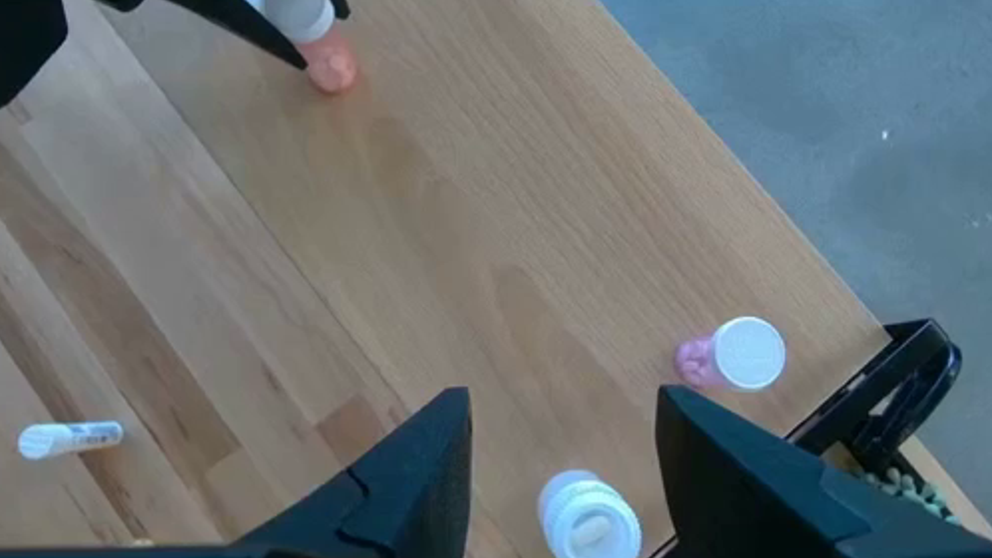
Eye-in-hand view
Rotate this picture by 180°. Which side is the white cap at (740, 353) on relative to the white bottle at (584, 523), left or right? left
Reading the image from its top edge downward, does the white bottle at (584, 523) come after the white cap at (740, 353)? yes
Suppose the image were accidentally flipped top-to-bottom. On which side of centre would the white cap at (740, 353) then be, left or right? right
